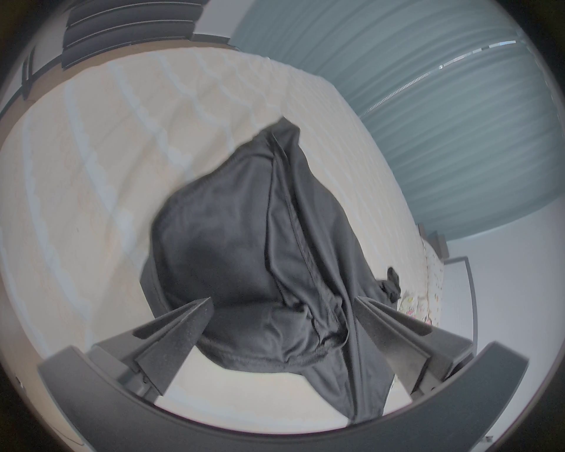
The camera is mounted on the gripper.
How far from the spot at pixel 405,144 is the spot at pixel 212,272?
[a] 840mm
[b] 1640mm
Answer:
[b] 1640mm
How far off is the spot at pixel 377,121 from whoever took this picture?
[a] 1021mm
[b] 2126mm
Answer:
[a] 1021mm
What's the camera depth reading for the spot at pixel 212,272?
[a] 267mm
[b] 56mm
[c] 583mm
[d] 122mm
Answer:
[d] 122mm
Checking: how far is the spot at pixel 172,187 from my camera right now?
[a] 77mm
[b] 122mm
Answer:
[b] 122mm
Tell me how far into the scene the spot at pixel 269,299 sits, measured from the camera.
[a] 243mm
[b] 87mm
[c] 52mm
[d] 146mm
Answer:
[d] 146mm
Of the two, the spot at pixel 247,178 and the spot at pixel 405,144, which one is farther back?
[a] the spot at pixel 247,178
[b] the spot at pixel 405,144
Answer:
[b] the spot at pixel 405,144
